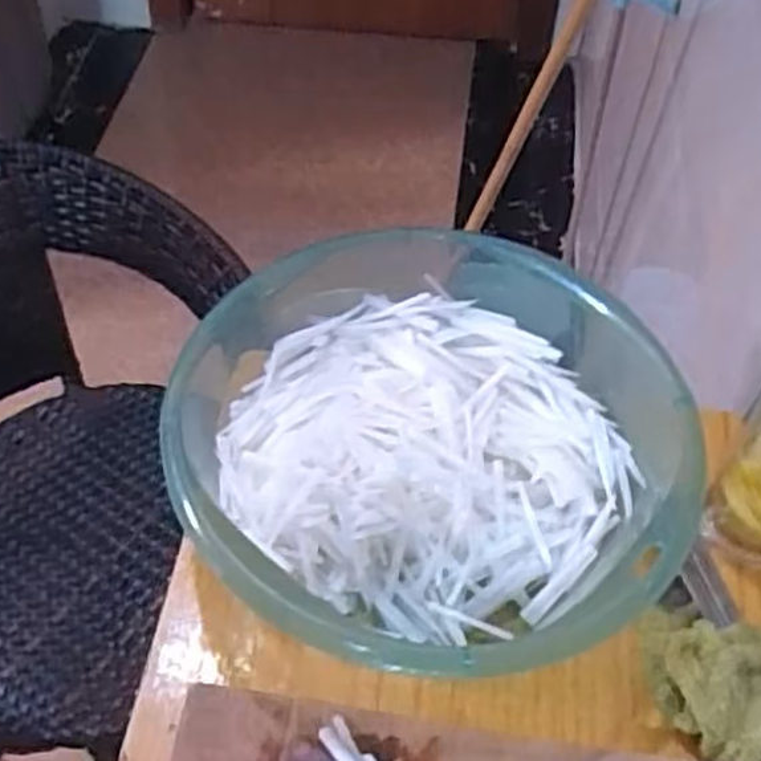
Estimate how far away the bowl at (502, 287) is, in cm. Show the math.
Edges: (161, 449), (705, 449)
Real size ≈ 33.7 cm
Apparent size = 705 − 161 = 544 px
Focal length ≈ 920 px
Distance = focal length × real size ÷ apparent size = 920 × 33.7 ÷ 544 = 57.0 cm
